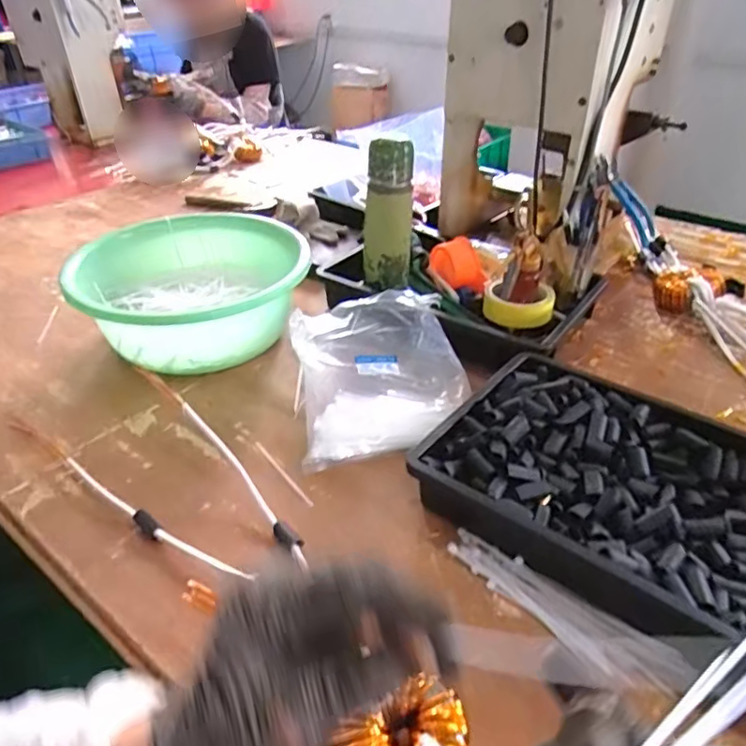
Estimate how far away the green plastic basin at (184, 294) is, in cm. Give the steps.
Edge pixels: (59, 274), (306, 274)
True size ≈ 34.6 cm
Size in pixels = 306 − 59 = 247 px
Focal length ≈ 590 px
Distance from the camera = focal length × true size / size in pixels = 590 × 34.6 / 247 = 82.6 cm
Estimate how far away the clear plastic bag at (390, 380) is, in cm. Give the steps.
Edge pixels: (295, 408), (466, 373)
True size ≈ 20.9 cm
Size in pixels = √((466 − 295)² + (408 − 373)²) = 175 px
Distance from the camera = focal length × true size / size in pixels = 590 × 20.9 / 175 = 70.5 cm
